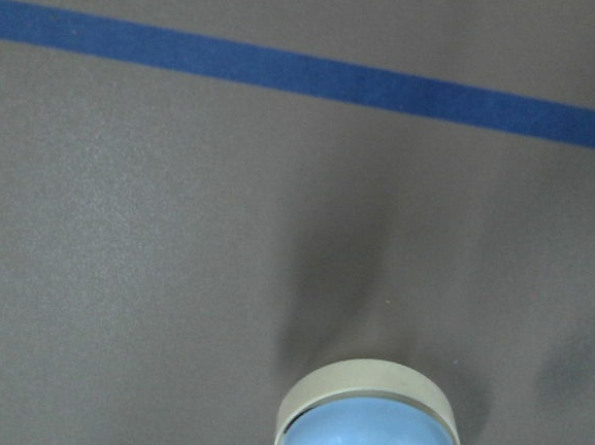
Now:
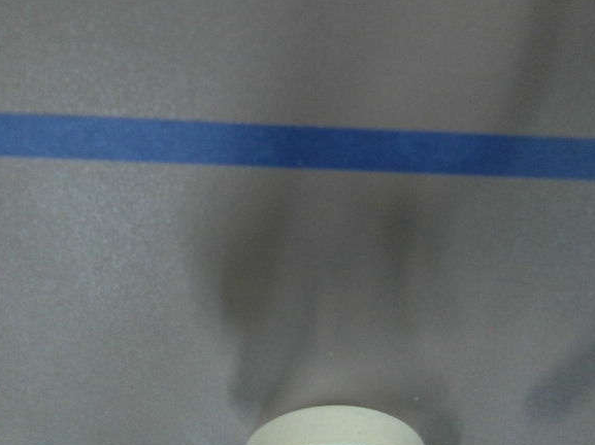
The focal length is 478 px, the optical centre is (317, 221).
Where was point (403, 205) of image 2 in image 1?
[476, 157]
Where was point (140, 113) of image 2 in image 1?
[278, 45]
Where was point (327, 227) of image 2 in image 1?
[408, 170]
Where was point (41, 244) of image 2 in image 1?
[158, 156]
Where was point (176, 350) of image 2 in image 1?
[246, 281]
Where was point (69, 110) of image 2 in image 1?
[221, 35]
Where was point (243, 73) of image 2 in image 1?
[369, 22]
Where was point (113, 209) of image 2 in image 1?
[231, 130]
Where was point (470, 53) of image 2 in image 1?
[550, 29]
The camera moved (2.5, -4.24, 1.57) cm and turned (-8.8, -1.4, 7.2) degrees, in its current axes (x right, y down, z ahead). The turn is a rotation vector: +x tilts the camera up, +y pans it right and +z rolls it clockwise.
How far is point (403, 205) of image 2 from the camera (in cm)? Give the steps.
Match in image 1: (476, 157)
Lens distortion: small
With the camera's turn undone = (476, 157) rotated by (8.8, 1.4, -7.2) degrees = (481, 58)
Disparity in y = 58 - 205 = -147 px
Pixels from centre = 58 - 221 = -163 px
Depth = (focal length * move down - pixels from centre * move ahead) / disparity = (478 * (-4.24) - (-163) * 1.57) / (-147) = (-2026.72 - (-255.91)) / (-147) = -1770.81 / (-147) = 12.0 cm
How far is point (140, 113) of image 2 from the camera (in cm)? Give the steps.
Match in image 1: (278, 45)
Lens distortion: small
With the camera's turn undone = (278, 45) rotated by (8.8, 1.4, -7.2) degrees = (259, -37)
Disparity in y = -37 - 113 = -150 px
Pixels from centre = -37 - 221 = -258 px
Depth = (focal length * move down - pixels from centre * move ahead) / disparity = (478 * (-4.24) - (-258) * 1.57) / (-150) = (-2026.72 - (-405.06)) / (-150) = -1621.66 / (-150) = 10.8 cm
